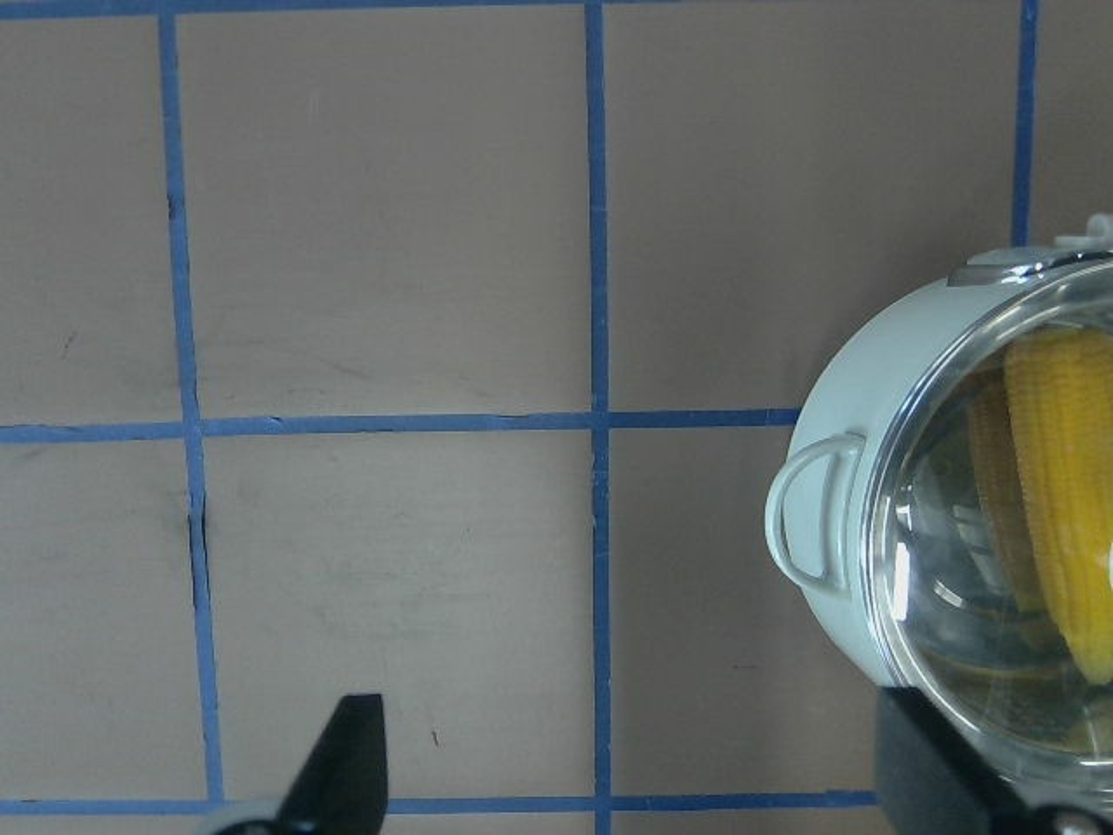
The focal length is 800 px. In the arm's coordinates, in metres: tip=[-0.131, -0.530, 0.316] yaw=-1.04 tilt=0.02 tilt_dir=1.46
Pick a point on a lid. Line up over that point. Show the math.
Lid: pixel (986, 531)
Spot straight below the gripper: (591, 467)
Error right in the image: about 0.213 m
Error up in the image: about -0.031 m
Image right, in the arm's axes = (cos(yaw), sin(yaw)) = (cos(-1.04), sin(-1.04)) = (0.506, -0.862)
Image up, in the arm's axes = (-sin(yaw), cos(yaw)) = (0.862, 0.506)
Move = error right * image right + error up * image up = 0.213 * (0.506, -0.862) + (-0.031) * (0.862, 0.506) = (0.081, -0.199) m
New position = tip + move = (-0.131, -0.530) + (0.081, -0.199) = (-0.050, -0.729) m
Distance to move = sqrt(0.081^2 + (-0.199)^2) = 0.215 m
Already lined up (within 0.02 m)? 0.215 >= 0.02, so no
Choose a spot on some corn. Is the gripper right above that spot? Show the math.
Corn: pixel (1056, 366)
Spot straight below the gripper: (591, 467)
Error right in the image: about 0.218 m
Error up in the image: about 0.059 m
Image right, in the arm's axes = (cos(yaw), sin(yaw)) = (cos(-1.04), sin(-1.04)) = (0.506, -0.862)
Image up, in the arm's axes = (-sin(yaw), cos(yaw)) = (0.862, 0.506)
Move = error right * image right + error up * image up = 0.218 * (0.506, -0.862) + 0.059 * (0.862, 0.506) = (0.161, -0.158) m
New position = tip + move = (-0.131, -0.530) + (0.161, -0.158) = (0.030, -0.688) m
Distance to move = sqrt(0.161^2 + (-0.158)^2) = 0.226 m
Lined up (within 0.02 m)? 0.226 >= 0.02, so no
